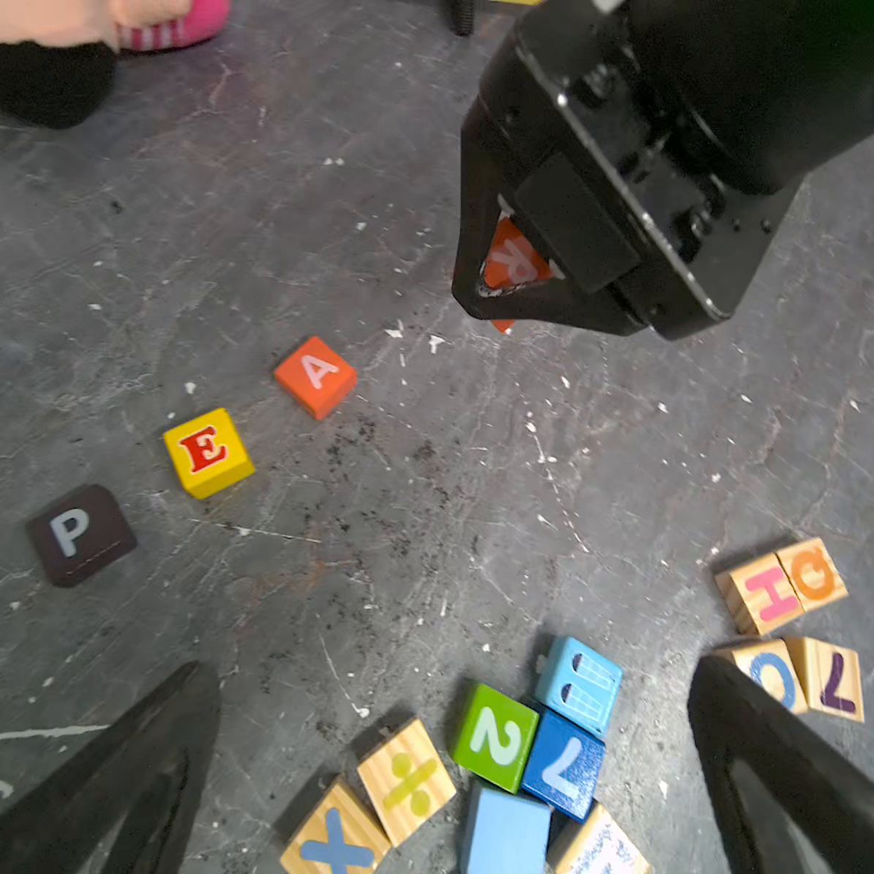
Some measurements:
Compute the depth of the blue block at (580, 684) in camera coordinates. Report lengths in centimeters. around 21.3 cm
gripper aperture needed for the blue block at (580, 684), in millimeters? around 33 mm
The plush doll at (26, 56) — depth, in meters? around 0.250 m
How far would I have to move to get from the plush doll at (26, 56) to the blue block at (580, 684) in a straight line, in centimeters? around 39.7 cm
